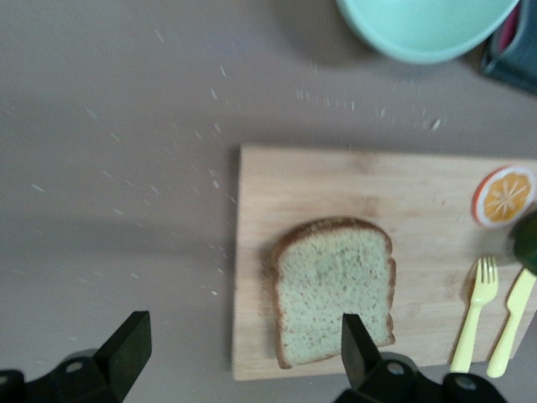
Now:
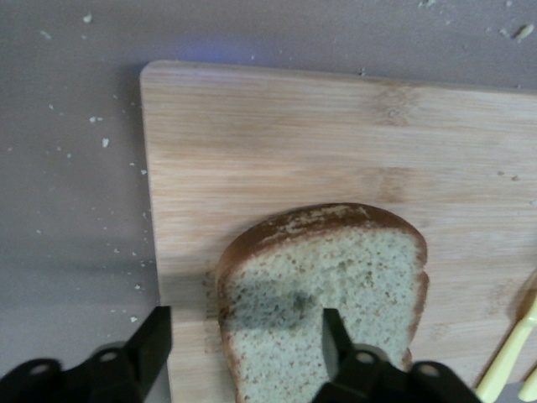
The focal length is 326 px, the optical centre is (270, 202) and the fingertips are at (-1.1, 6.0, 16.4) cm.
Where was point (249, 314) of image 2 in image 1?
[290, 280]
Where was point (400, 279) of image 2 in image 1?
[377, 261]
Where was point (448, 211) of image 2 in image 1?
[405, 222]
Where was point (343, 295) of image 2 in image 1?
[344, 271]
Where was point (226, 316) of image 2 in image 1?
[276, 281]
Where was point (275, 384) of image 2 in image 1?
[303, 335]
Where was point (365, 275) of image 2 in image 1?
[356, 258]
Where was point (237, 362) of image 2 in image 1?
[280, 315]
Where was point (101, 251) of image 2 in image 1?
[203, 246]
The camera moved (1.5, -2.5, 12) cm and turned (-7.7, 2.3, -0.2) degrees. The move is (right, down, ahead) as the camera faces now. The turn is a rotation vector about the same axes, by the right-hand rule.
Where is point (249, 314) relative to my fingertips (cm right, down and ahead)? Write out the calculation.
In image 1: (290, 280)
Lens distortion: small
Corrected for the turn = (290, 280) rotated by (7.7, -2.3, 0.2) degrees = (276, 235)
Shift in y = 235 − 314 = -79 px
Pixels from centre = 235 − 202 = 33 px
Depth = (focal length × move down − pixels from centre × move ahead) ÷ shift = (326 × (-2.5) − 33 × 12) ÷ (-79) = (-815 − 396) ÷ (-79) = -1211 ÷ (-79) = 15.3 cm
Right of the camera = (x − centre x) × depth ÷ focal length = (249 − 270) × 15.3 ÷ 326 = -1.0 cm
Down from the camera = (y − centre y) × depth ÷ focal length = (314 − 202) × 15.3 ÷ 326 = 5.3 cm
Offset = (right, down, depth) − fingertips = (-1.0, 5.3, 15.3) − (-1.1, 6.0, 16.4) = (0.1, -0.7, -1.1) cm
Is that point where the fingertips would close? yes
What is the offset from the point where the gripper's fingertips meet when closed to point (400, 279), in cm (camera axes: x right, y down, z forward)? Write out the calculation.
In image 1: (377, 261)
Lens distortion: small
Corrected for the turn = (377, 261) rotated by (7.7, -2.3, 0.2) degrees = (361, 216)
Shift in y = 216 − 279 = -63 px
Pixels from centre = 216 − 202 = 14 px
Depth = (focal length × move down − pixels from centre × move ahead) ÷ shift = (326 × (-2.5) − 14 × 12) ÷ (-63) = (-815 − 168) ÷ (-63) = -983 ÷ (-63) = 15.6 cm
Right of the camera = (x − centre x) × depth ÷ focal length = (400 − 270) × 15.6 ÷ 326 = 6.2 cm
Down from the camera = (y − centre y) × depth ÷ focal length = (279 − 202) × 15.6 ÷ 326 = 3.7 cm
Offset = (right, down, depth) − fingertips = (6.2, 3.7, 15.6) − (-1.1, 6.0, 16.4) = (7.3, -2.3, -0.8) cm
Is that point where the fingertips would close? no
